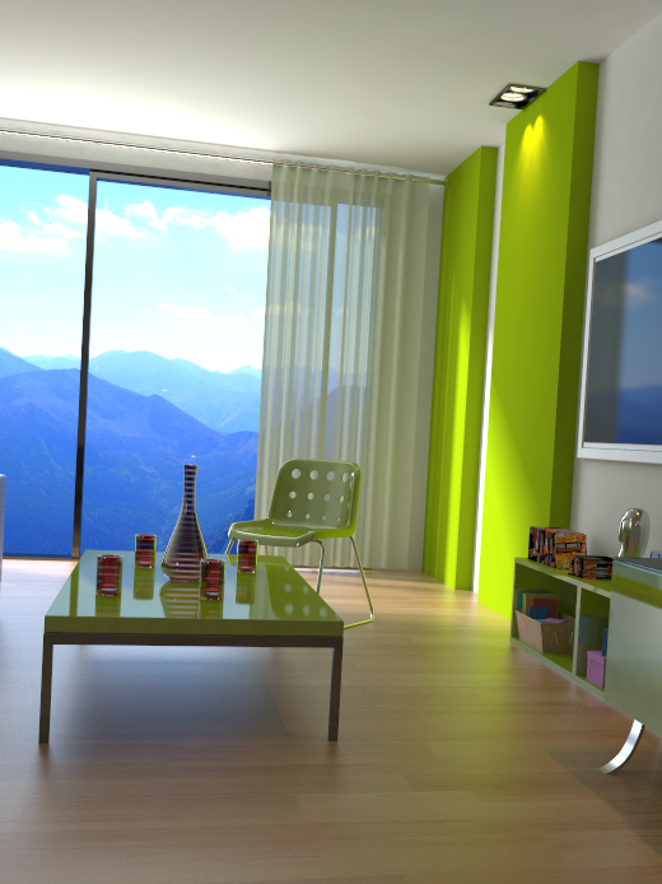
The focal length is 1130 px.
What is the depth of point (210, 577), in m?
3.463
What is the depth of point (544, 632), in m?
4.830
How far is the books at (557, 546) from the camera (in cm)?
486.1
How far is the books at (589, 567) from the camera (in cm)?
446.7
